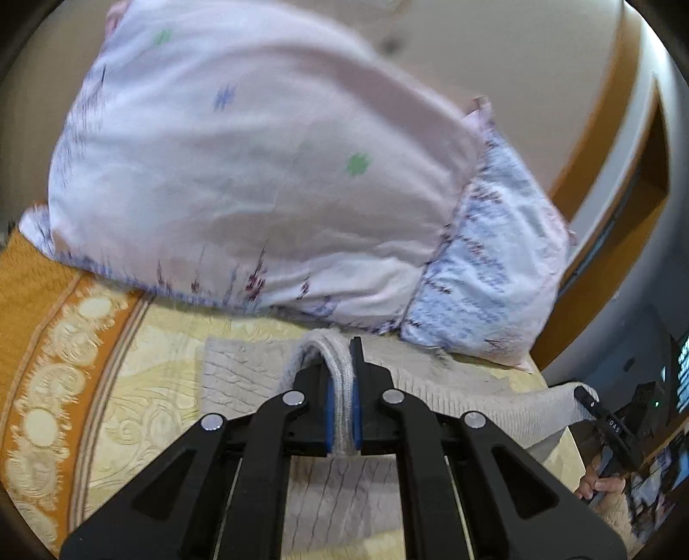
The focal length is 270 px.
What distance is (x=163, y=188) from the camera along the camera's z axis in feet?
0.593

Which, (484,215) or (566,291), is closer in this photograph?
(484,215)

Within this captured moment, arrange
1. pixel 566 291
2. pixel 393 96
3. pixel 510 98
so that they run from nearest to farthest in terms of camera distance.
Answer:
pixel 393 96, pixel 510 98, pixel 566 291

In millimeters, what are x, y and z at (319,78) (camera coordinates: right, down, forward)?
(-21, -180, 185)

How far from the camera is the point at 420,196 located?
0.295m

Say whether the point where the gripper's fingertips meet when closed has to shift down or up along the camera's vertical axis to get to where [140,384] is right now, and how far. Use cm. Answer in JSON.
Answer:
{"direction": "down", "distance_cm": 5.8}

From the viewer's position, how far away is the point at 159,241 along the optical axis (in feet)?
0.661

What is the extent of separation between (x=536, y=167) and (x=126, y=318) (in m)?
0.739

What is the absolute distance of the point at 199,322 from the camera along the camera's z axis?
262 mm

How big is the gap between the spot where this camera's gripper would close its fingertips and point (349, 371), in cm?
4.3

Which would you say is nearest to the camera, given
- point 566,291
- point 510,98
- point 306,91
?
point 306,91

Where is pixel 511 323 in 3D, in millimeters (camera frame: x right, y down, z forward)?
(313, 80, 419)

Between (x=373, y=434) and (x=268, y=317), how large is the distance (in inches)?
10.43

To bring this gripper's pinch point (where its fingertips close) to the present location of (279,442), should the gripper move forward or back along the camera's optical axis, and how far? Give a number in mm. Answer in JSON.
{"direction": "back", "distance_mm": 75}

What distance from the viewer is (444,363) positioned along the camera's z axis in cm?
39.8

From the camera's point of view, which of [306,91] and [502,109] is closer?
[306,91]

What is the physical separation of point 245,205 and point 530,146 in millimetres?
544

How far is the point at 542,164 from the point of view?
16.50 inches

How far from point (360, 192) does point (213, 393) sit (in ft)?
0.772

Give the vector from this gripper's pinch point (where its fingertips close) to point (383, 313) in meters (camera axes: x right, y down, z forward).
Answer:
(0.055, 0.010, 0.224)

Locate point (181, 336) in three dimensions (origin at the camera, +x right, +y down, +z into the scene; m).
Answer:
(-0.170, 0.058, 0.235)

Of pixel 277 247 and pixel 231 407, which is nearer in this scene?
pixel 231 407

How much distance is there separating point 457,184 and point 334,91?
0.221 m

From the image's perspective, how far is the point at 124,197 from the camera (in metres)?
0.172

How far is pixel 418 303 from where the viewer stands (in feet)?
1.308

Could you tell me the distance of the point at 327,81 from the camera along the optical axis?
0.190m

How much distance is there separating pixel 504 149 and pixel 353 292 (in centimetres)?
36.7
